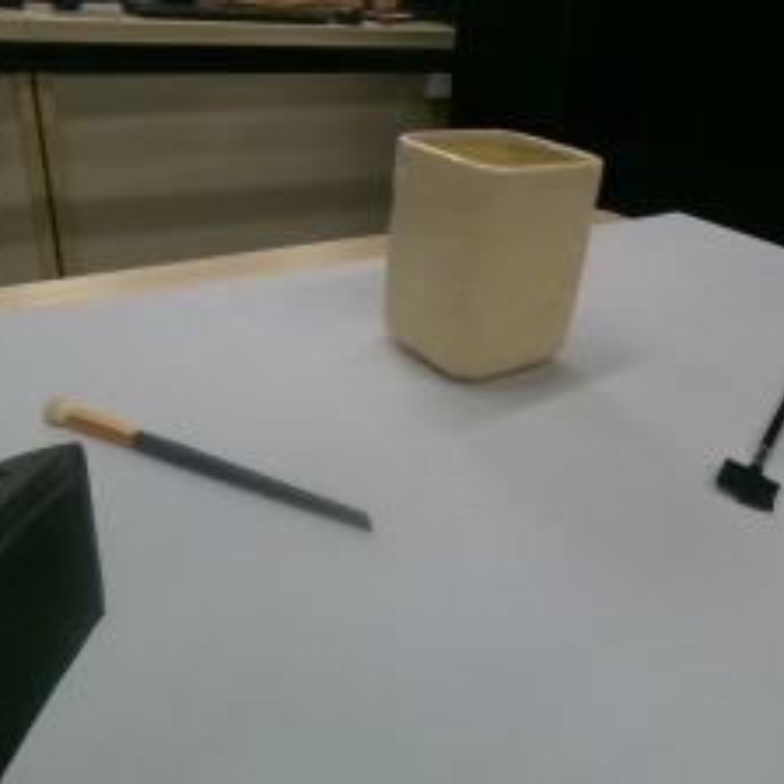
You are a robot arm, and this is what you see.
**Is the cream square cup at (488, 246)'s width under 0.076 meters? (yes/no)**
No

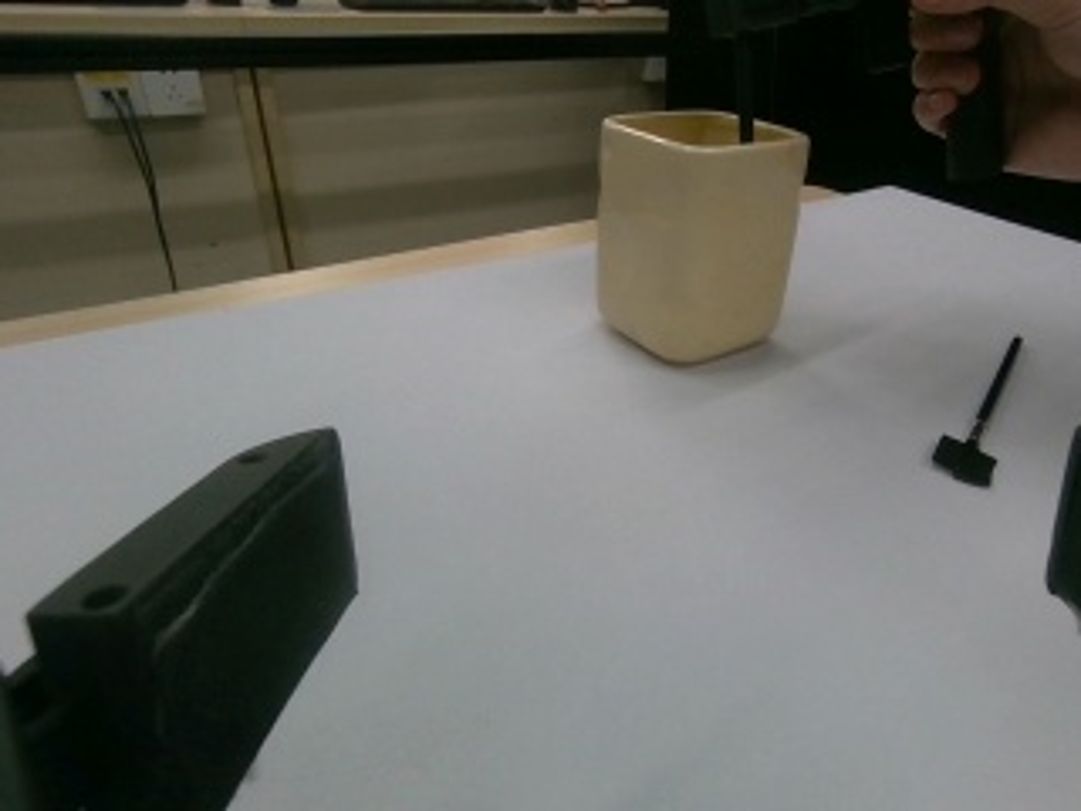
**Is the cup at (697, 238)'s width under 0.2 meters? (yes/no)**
Yes

